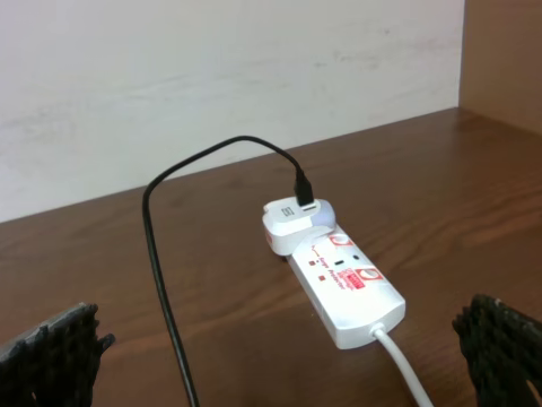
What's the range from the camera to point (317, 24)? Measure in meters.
Depth: 0.585m.
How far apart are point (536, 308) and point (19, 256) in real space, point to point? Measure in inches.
They're about 22.5in apart.
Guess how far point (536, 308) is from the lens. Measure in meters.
The camera is 0.291m from point (536, 308).
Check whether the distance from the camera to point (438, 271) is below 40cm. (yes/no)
yes
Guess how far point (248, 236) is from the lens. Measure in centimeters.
Somewhere near 43.2cm.
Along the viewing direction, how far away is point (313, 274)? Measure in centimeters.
Approximately 32.6cm.
